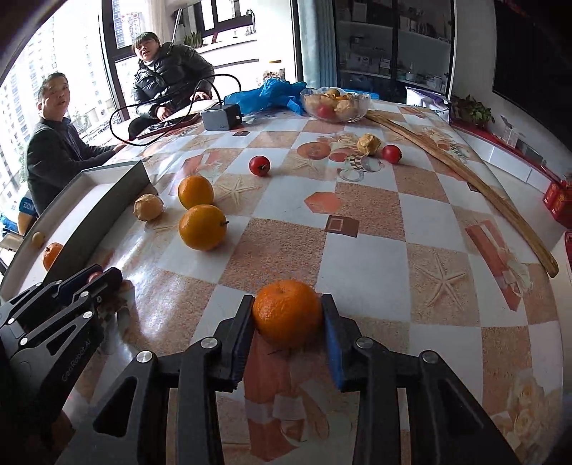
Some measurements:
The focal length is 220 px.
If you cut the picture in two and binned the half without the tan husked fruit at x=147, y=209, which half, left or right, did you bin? right
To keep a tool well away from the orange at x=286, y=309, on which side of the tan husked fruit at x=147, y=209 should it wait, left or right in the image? left
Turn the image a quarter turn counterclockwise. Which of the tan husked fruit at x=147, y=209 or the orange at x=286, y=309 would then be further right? the orange
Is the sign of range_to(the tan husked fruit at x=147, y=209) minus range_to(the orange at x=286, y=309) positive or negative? positive
